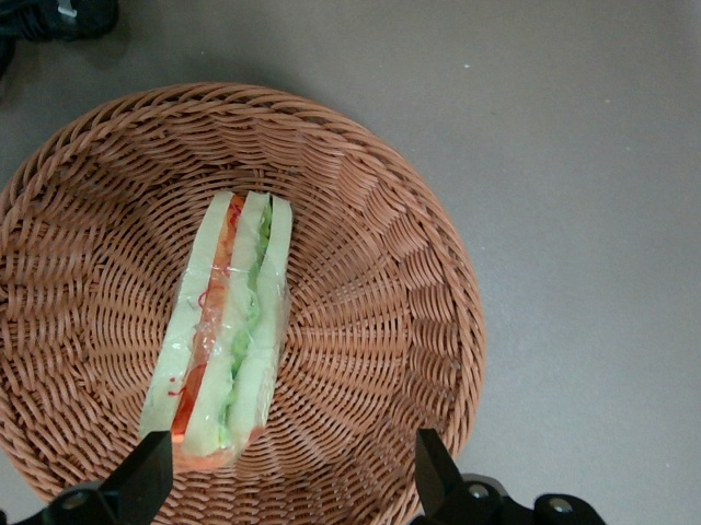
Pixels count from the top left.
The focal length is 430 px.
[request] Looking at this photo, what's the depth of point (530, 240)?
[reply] about 27.7 centimeters
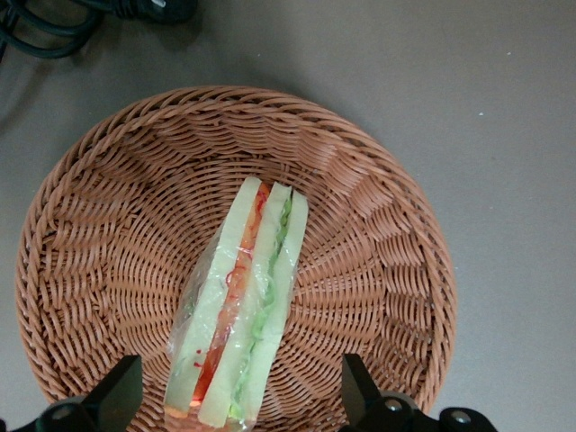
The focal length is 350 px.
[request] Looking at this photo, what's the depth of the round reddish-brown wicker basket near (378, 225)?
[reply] about 23.9 centimeters
